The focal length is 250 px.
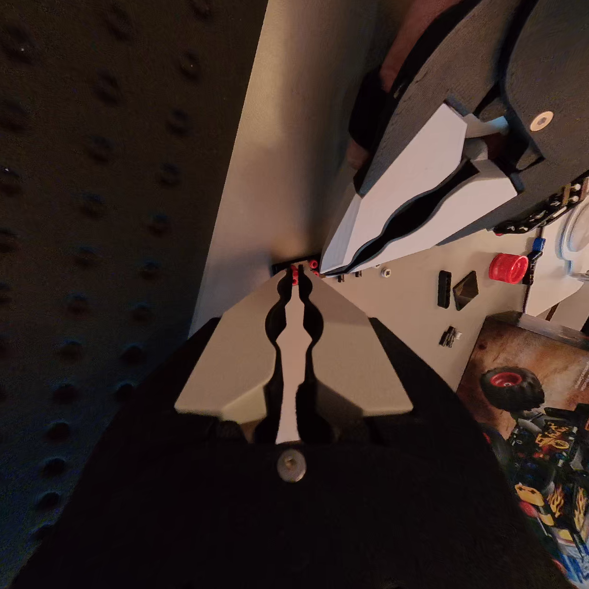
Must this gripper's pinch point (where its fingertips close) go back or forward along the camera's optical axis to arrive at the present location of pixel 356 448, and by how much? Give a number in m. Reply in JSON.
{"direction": "back", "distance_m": 0.100}

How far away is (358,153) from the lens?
0.136m

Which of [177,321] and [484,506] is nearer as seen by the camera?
[484,506]

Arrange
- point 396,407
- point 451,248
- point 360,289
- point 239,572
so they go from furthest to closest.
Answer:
point 451,248 → point 360,289 → point 396,407 → point 239,572

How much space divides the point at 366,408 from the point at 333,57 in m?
0.180

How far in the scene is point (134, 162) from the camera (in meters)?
0.102

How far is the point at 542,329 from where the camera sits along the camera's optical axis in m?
0.272

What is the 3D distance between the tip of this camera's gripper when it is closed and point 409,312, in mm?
143

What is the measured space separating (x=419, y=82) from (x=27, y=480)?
0.771 ft

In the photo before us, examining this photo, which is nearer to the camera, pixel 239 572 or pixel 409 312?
pixel 239 572

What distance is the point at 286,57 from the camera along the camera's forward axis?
130 millimetres

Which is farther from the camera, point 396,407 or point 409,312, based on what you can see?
point 409,312

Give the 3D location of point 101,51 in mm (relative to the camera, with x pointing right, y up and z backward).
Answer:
(-69, 87, -88)

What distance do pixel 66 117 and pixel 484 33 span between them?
0.453ft

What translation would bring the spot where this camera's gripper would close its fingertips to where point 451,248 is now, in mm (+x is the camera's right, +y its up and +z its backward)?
(148, 29, -82)

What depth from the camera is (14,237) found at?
0.306ft

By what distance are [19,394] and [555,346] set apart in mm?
404

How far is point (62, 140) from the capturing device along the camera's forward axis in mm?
91

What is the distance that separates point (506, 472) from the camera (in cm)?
27.3

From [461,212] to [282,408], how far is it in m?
0.184

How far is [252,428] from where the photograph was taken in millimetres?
76

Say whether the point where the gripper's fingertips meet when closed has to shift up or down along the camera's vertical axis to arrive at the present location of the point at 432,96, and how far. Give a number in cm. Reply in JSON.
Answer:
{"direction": "up", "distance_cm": 5.0}

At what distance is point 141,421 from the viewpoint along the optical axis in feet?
0.198

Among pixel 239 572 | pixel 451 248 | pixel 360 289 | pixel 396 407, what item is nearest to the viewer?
pixel 239 572

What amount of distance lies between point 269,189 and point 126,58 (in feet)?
0.253

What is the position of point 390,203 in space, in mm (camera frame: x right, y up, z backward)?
(44, 42, -113)

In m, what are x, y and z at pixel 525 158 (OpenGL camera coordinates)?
(0.092, 0.054, -0.098)
